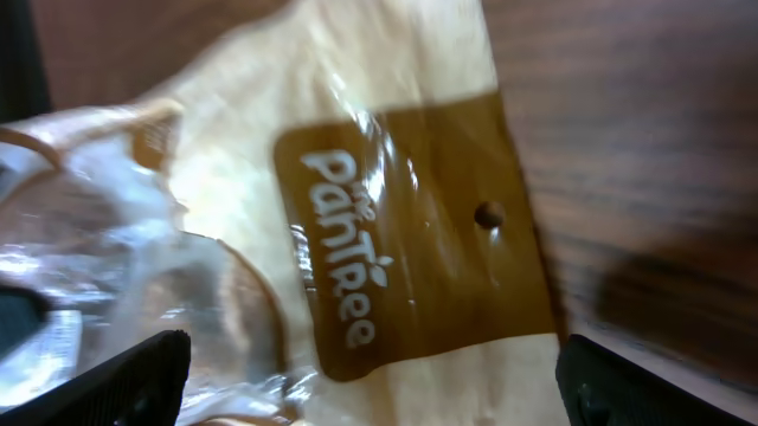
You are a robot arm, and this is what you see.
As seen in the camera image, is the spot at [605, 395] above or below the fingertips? Below.
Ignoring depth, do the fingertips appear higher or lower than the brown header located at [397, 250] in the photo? Lower.
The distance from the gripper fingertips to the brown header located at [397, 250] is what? 36 mm.
